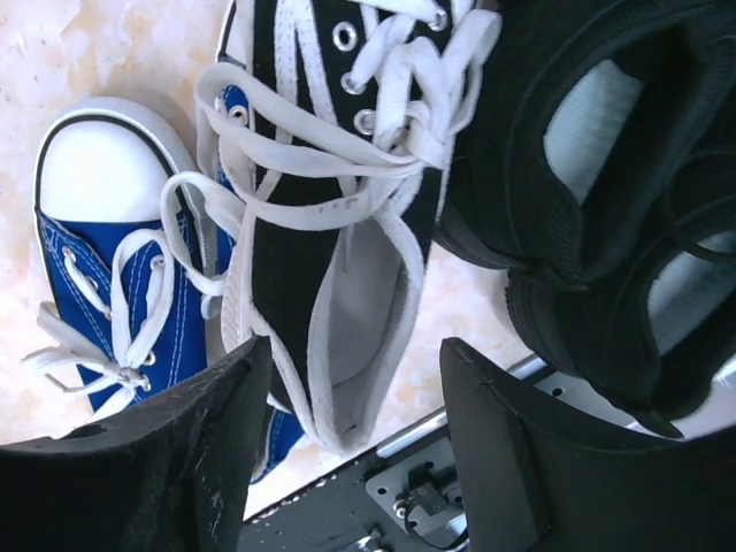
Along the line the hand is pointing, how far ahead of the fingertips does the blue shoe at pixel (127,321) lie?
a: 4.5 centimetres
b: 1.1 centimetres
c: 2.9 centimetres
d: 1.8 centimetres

a

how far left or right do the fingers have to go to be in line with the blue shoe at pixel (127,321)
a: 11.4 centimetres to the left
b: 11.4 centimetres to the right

a

